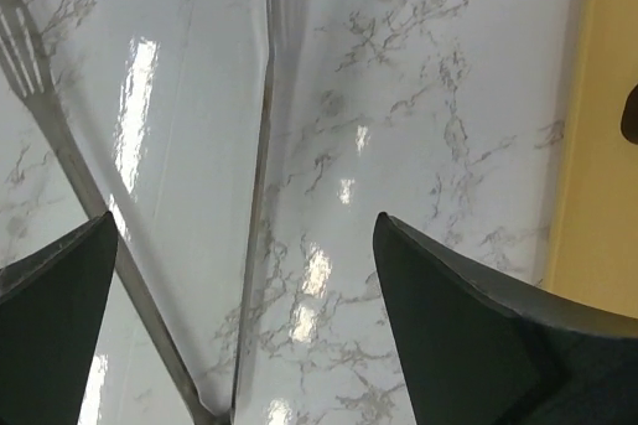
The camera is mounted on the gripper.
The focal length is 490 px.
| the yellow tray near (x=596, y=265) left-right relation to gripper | Right. |
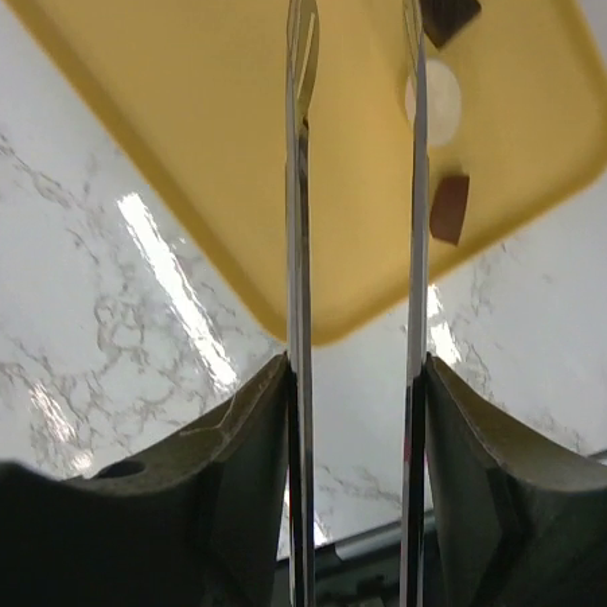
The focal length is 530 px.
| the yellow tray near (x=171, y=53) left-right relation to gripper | Left. |
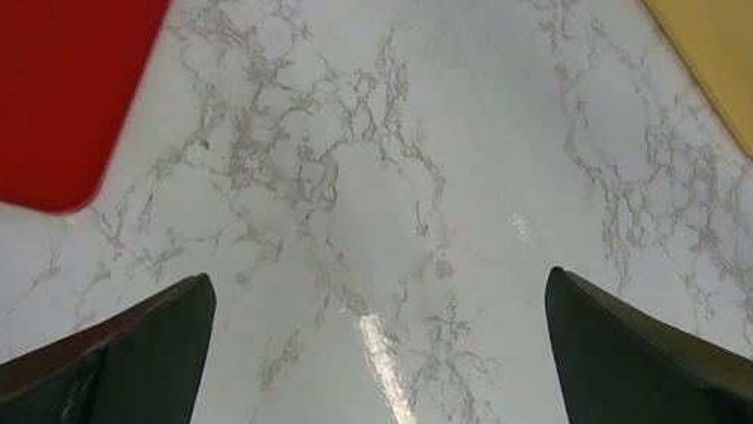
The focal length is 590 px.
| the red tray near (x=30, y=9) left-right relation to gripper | Left. |
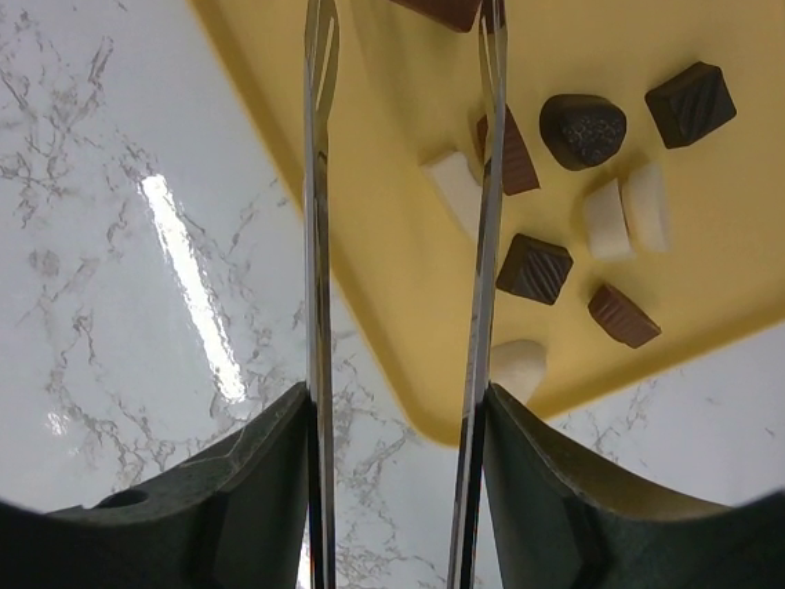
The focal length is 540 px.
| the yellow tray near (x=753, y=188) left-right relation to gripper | Right. |
